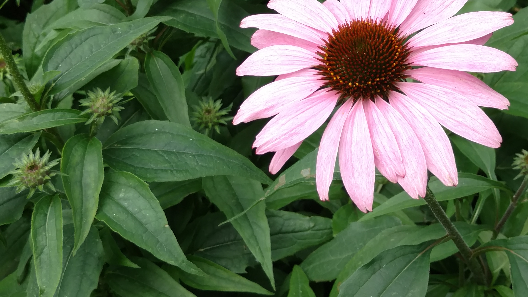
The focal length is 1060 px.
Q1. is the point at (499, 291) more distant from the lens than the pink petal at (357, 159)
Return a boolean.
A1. true

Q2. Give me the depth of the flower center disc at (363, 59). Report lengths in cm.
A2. 38.2 centimetres

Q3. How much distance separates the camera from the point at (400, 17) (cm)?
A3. 40.0 centimetres

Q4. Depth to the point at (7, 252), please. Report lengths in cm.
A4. 50.7 centimetres

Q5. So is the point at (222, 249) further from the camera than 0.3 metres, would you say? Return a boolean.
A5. true

